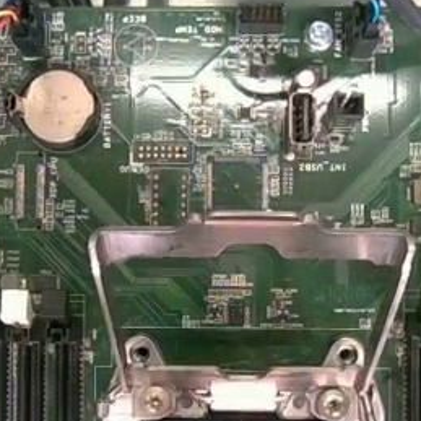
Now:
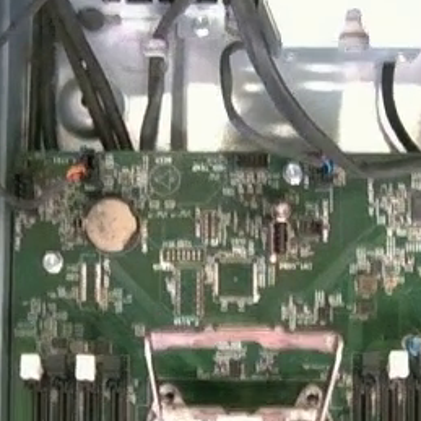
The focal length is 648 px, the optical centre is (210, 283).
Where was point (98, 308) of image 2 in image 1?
[41, 227]
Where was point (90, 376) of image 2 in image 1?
[22, 318]
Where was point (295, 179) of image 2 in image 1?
[321, 44]
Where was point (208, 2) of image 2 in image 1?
out of view
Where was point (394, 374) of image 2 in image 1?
out of view
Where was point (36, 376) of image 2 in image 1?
out of view
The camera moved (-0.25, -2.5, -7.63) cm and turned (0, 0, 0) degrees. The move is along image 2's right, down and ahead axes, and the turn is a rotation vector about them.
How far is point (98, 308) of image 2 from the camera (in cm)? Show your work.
Match in image 1: (41, 227)
Lens distortion: small
Without the rotation = (41, 227) rotated by (0, 0, 0) degrees = (41, 227)
Shift in y = 227 - 308 = -81 px
Pixels from centre = 227 - 283 = -56 px
Depth = (focal length * move down - pixels from centre * move ahead) / shift = (648 * (-2.5) - (-56) * (-7.63)) / (-81) = (-1620 - 427.28) / (-81) = -2047.28 / (-81) = 25.3 cm
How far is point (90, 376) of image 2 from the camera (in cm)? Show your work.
Match in image 1: (22, 318)
Lens distortion: small
Without the rotation = (22, 318) rotated by (0, 0, 0) degrees = (22, 318)
Shift in x = 22 - 90 = -68 px
Pixels from centre = 22 - 210 = -188 px
Depth = (focal length * move right - pixels from centre * move ahead) / shift = (648 * (-0.25) - (-188) * (-7.63)) / (-68) = (-162 - 1434.44) / (-68) = -1596.44 / (-68) = 23.5 cm
